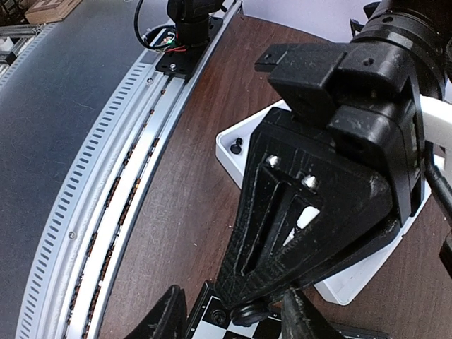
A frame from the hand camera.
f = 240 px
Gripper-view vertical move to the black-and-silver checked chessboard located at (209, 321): down
